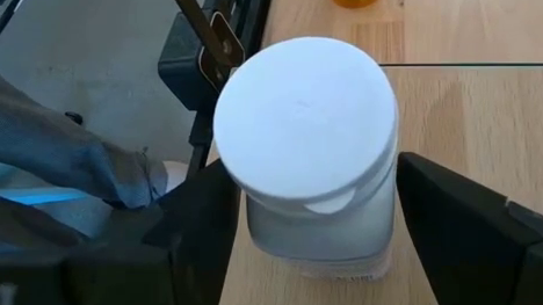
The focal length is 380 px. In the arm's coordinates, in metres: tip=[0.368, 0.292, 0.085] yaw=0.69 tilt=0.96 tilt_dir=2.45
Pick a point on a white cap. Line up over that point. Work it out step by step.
White cap: at (304, 155)
Spot straight below the gripper: (328, 165)
Error right in the image ≈ 0.001 m
Error up in the image ≈ -0.014 m (measured parallel to the ground, though from here the point appears above the landing spot)
Image right, in the arm's axes = (cos(yaw), sin(yaw)) = (cos(0.69), sin(0.69)) = (0.771, 0.637)
Image up, in the arm's axes = (-sin(yaw), cos(yaw)) = (-0.637, 0.771)
Move = error right × image right + error up × image up = 0.001 × (0.771, 0.637) + (-0.014) × (-0.637, 0.771) = (0.010, -0.010) m
New position = tip + move = (0.368, 0.292) + (0.010, -0.010) = (0.378, 0.282) m
Distance to move = √(0.010² + (-0.010)²) = 0.014 m
Lined up before the move (within 0.02 m)? 0.014 < 0.02, so yes
